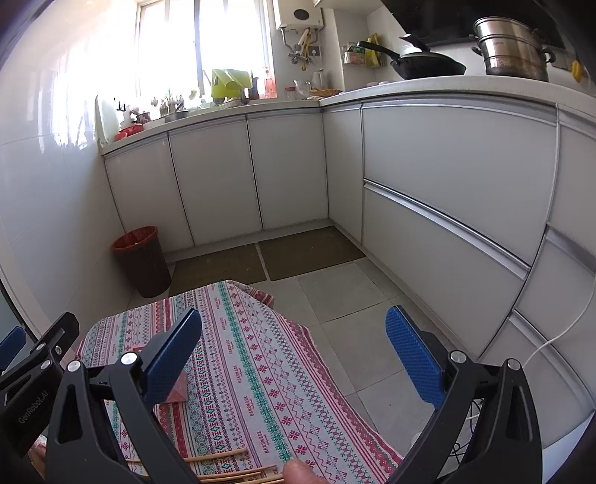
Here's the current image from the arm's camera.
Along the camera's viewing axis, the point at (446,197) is 50 cm out.
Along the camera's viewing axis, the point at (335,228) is 139 cm out.
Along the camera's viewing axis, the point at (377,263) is 101 cm out.
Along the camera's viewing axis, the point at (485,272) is 41 cm out.
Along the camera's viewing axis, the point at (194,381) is 35 cm out.
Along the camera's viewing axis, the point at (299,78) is 137 cm out.
